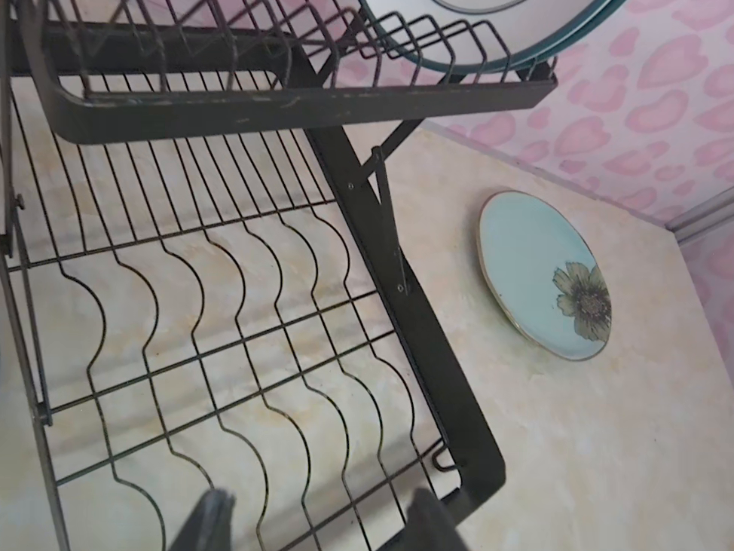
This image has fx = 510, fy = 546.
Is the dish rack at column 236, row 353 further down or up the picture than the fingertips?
up
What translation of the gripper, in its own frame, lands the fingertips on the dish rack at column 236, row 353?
left: 6.2 cm, then down: 16.5 cm, then forward: 24.0 cm
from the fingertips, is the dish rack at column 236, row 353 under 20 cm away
no
